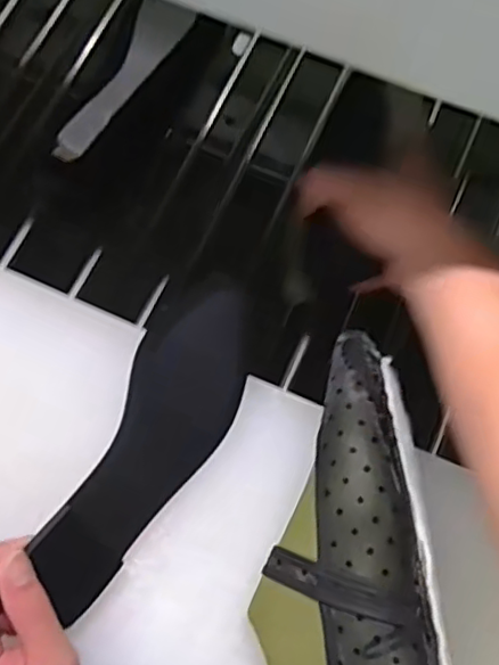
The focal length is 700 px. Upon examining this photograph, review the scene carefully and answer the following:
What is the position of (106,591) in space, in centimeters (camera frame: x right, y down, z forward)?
(-8.9, 16.2, 41.2)

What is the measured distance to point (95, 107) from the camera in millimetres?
588

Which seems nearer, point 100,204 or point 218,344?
point 218,344

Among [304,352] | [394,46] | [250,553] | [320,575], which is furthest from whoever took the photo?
[304,352]

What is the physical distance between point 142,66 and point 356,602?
1.487ft

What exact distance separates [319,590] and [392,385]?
0.477ft

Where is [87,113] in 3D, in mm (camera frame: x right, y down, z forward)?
(-132, -170, 585)

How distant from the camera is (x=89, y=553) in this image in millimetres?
406

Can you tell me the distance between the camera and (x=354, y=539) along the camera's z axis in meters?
0.385

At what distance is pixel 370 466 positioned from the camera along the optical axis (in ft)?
1.311

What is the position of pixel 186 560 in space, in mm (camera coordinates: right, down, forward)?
(-41, 151, 440)

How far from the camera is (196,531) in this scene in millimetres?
449

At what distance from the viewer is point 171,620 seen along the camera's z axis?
423 mm

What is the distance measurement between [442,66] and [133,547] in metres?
0.311

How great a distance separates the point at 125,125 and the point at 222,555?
0.353 metres

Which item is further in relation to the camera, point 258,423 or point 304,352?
point 304,352

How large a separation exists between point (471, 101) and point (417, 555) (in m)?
0.234

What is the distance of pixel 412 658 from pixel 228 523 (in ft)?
0.494

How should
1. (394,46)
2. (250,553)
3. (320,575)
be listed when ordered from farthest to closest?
(250,553) → (320,575) → (394,46)

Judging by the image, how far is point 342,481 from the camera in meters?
0.399

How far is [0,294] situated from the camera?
53.0 cm

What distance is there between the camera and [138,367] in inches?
17.77

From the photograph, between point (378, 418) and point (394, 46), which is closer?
point (394, 46)
